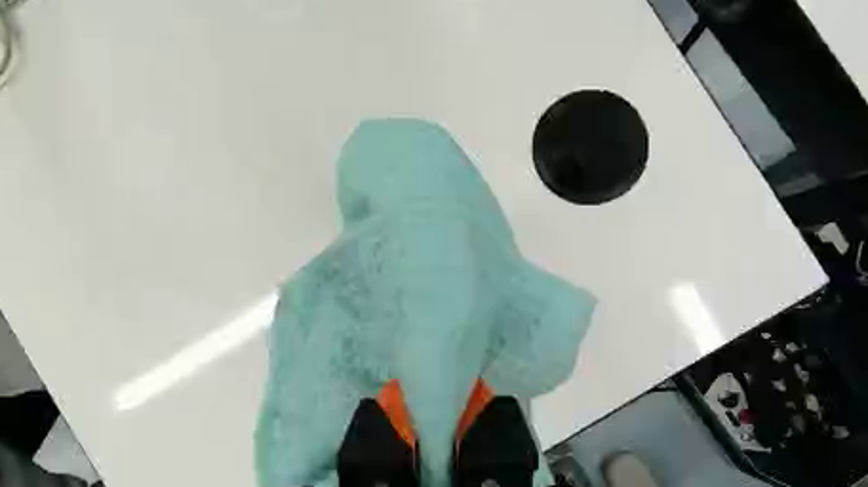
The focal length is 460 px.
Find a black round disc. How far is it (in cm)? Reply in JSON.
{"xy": [591, 145], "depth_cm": 35.0}
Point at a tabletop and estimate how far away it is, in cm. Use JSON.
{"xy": [174, 155], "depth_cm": 37.7}
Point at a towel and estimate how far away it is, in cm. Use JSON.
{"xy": [431, 278], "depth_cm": 15.3}
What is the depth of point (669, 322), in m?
0.348
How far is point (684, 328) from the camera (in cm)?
34.8
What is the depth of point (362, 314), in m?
0.170
